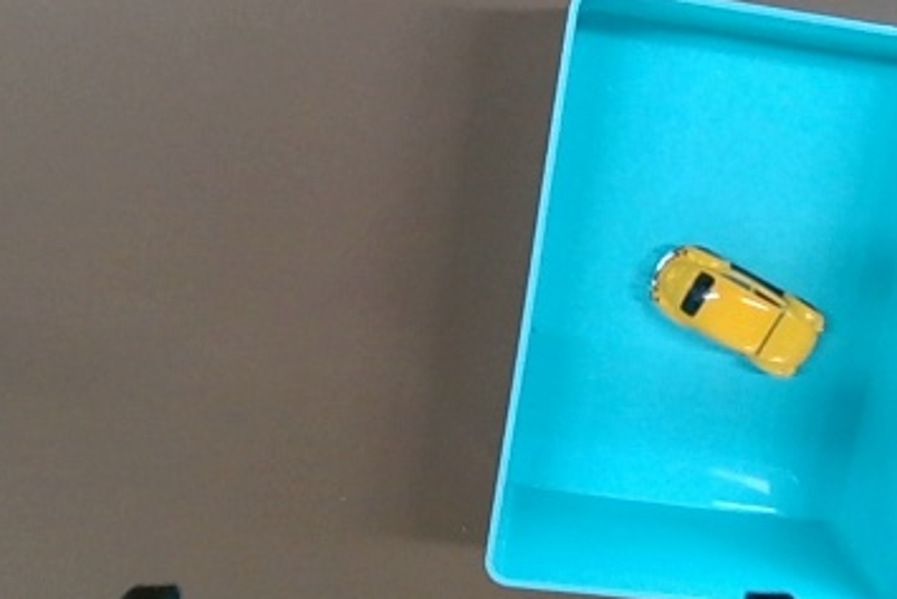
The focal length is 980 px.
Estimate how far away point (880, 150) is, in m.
0.580
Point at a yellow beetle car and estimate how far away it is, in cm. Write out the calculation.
Pixel: (713, 296)
Opposite edges: (657, 268), (812, 352)
Size in the image = sqrt((812 - 657)^2 + (352 - 268)^2) = 176 px
Actual size: about 10.5 cm
Depth = focal length * actual size / size in the image = 980 * 10.5 / 176 = 58.5 cm
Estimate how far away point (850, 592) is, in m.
0.548
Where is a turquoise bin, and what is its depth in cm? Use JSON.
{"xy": [837, 155], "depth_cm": 58.0}
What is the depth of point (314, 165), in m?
0.573
